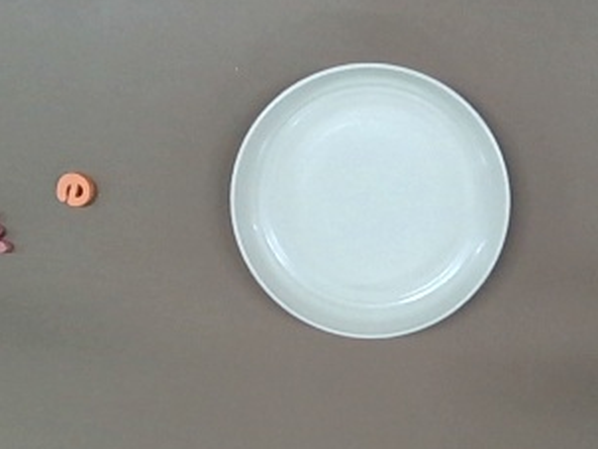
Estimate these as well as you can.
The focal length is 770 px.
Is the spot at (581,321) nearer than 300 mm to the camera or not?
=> No
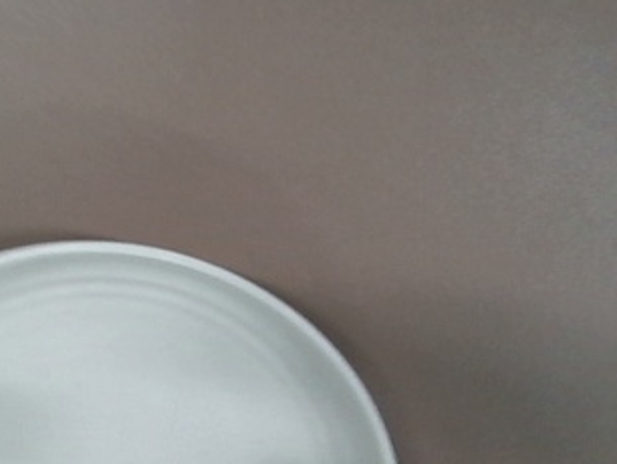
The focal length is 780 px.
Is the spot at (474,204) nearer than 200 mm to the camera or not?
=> No
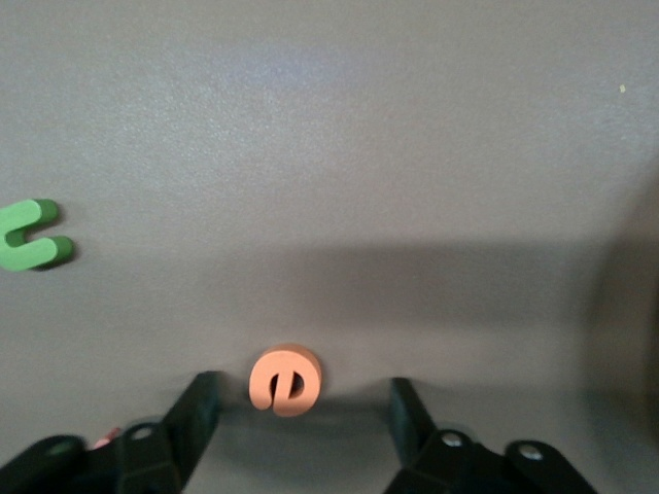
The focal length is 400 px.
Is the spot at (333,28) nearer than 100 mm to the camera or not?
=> No
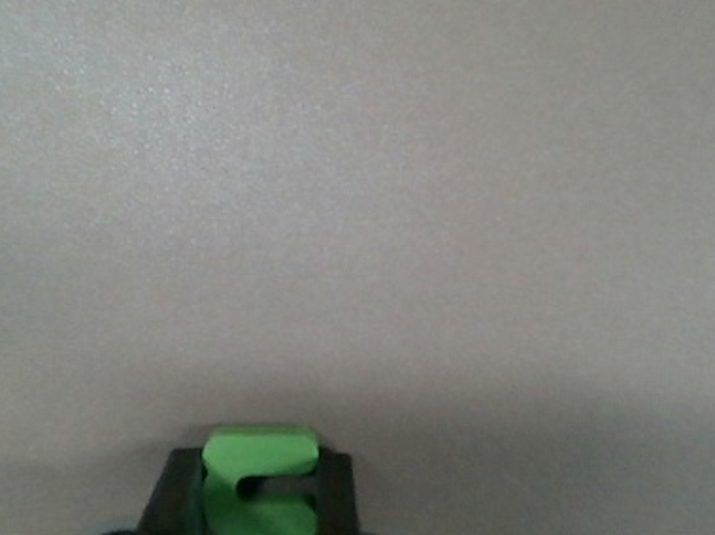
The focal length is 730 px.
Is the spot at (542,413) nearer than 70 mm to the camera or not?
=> No
